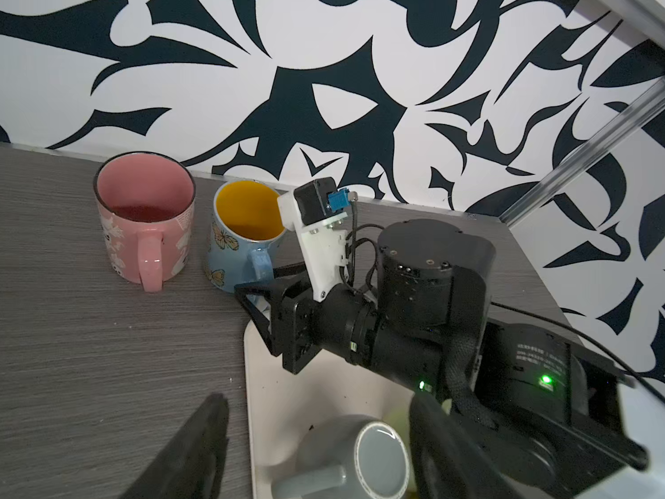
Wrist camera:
How long would a straight line from the handle seen at x=318, y=479 to the grey mug seen at x=351, y=479 be in centimeters?
2.9
So how long's the pink mug seen at x=142, y=183 in centimeters?
12.7
For the handle seen at x=318, y=479 and the pink mug seen at x=142, y=183, whose distance to the camera is larger?
pink mug
Looking at this photo, what's the depth of the grey mug seen at x=351, y=479 in centimeters?
23.2
